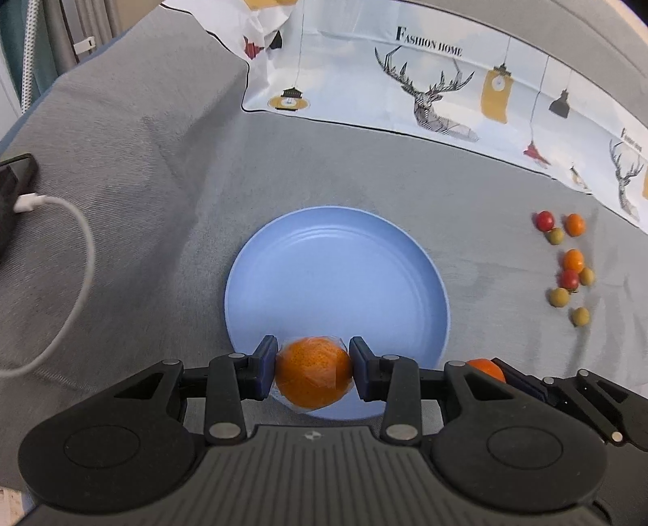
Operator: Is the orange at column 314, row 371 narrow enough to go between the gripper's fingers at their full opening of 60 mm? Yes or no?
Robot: yes
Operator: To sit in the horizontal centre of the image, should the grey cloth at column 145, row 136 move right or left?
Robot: right
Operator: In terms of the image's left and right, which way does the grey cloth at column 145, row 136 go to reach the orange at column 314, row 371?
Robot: right
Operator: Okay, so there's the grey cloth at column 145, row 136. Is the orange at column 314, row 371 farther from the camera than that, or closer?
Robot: closer
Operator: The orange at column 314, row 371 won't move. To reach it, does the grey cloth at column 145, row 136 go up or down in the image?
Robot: down
